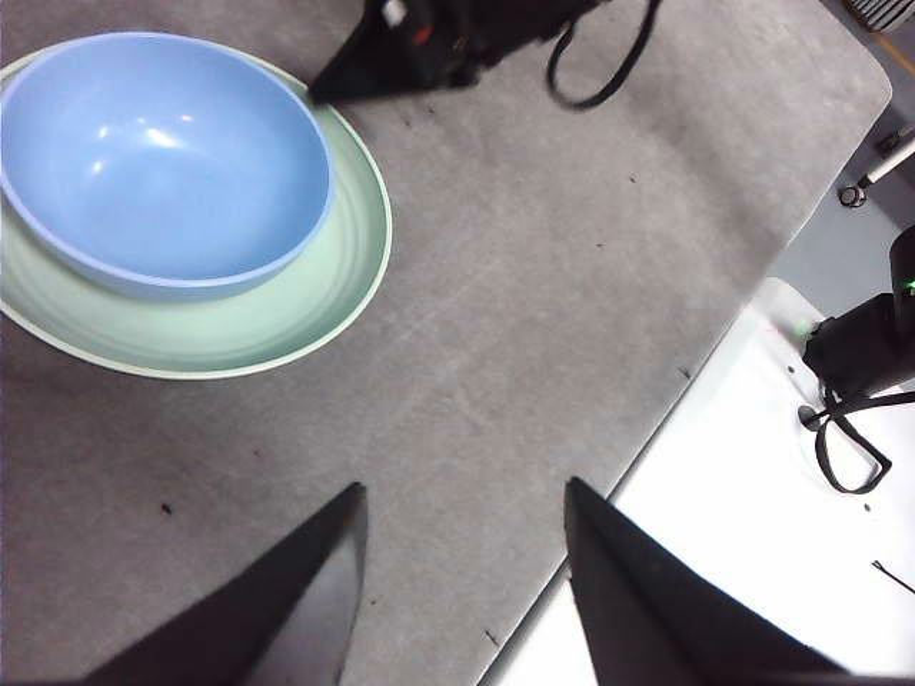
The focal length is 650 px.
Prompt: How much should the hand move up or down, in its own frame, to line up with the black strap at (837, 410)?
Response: In the gripper frame, the vertical correction needed to align with the black strap at (837, 410) is 135 millimeters down.

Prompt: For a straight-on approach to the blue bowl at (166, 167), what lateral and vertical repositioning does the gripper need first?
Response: 156 millimeters to the left and 38 millimeters up, then it's aligned.

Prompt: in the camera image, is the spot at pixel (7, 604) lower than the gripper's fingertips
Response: Yes.

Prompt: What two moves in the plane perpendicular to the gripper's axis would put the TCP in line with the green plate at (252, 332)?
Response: The in-plane displacement from the gripper axis to the green plate at (252, 332) amounts to 105 millimeters to the left and 34 millimeters down.

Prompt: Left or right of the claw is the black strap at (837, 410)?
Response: Right!

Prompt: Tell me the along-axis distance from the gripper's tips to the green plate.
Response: Close to 192 millimeters.

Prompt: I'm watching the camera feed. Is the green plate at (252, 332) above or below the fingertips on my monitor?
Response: The green plate at (252, 332) appears above the fingertips in the photo.

